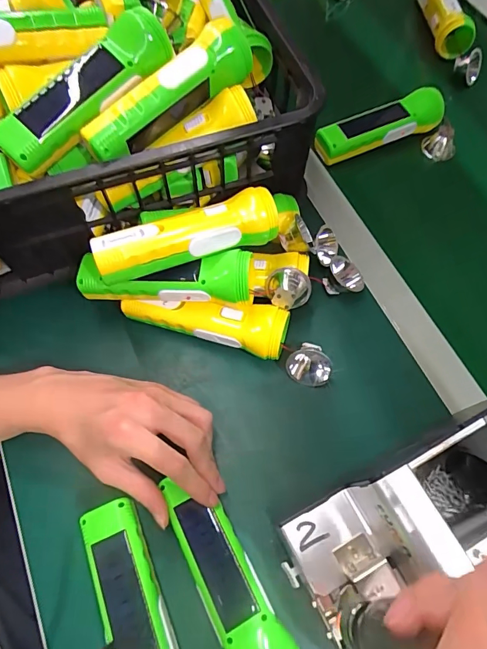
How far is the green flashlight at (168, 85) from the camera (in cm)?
35.3
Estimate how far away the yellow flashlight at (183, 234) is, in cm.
36.8
